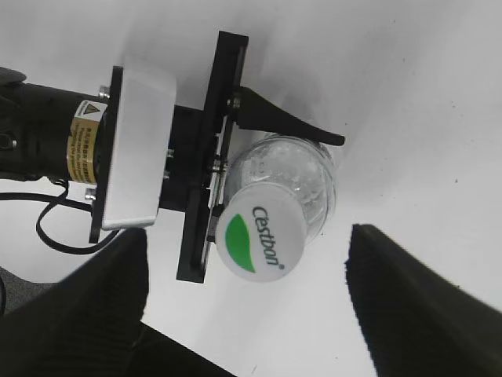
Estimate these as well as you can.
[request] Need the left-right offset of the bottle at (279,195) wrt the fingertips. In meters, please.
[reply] Right 0.011 meters.
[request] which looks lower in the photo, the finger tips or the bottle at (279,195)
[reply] The finger tips.
